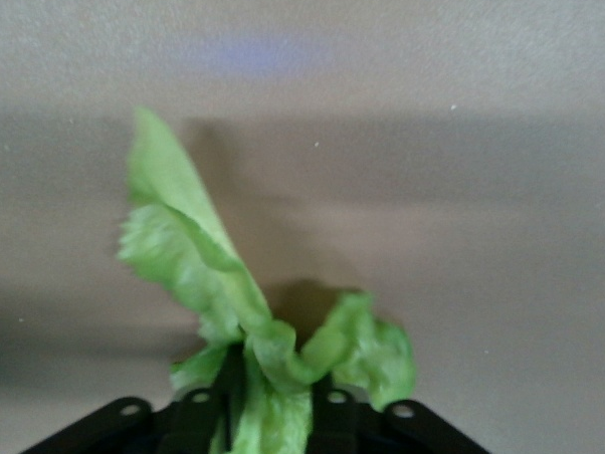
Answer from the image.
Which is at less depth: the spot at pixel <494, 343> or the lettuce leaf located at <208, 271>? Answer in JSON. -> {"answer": "lettuce leaf located at <208, 271>"}
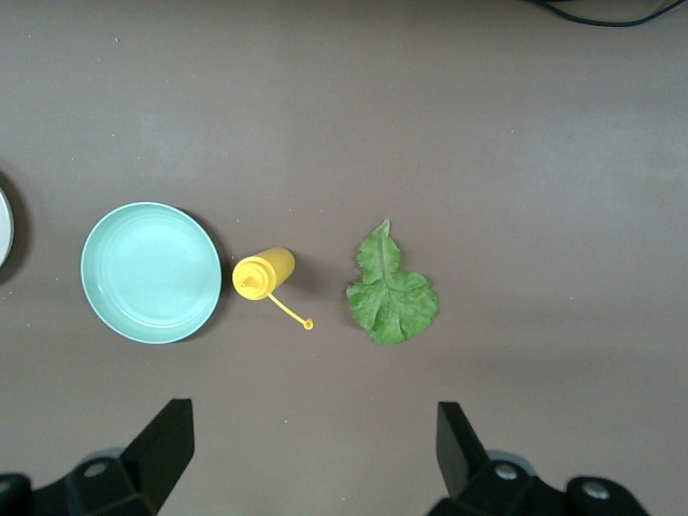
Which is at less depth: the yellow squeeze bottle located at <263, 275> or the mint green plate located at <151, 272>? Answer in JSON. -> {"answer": "yellow squeeze bottle"}
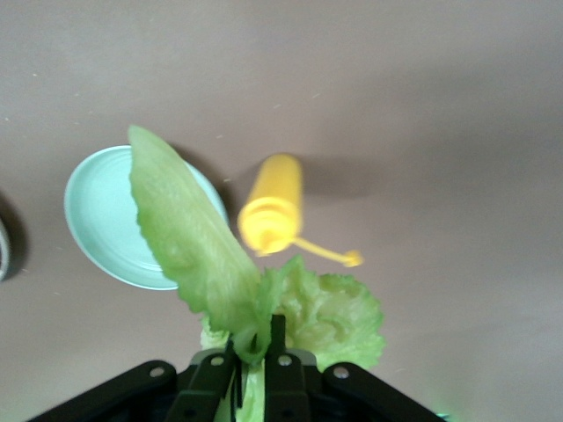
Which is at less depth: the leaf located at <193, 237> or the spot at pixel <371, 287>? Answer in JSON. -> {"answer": "leaf located at <193, 237>"}
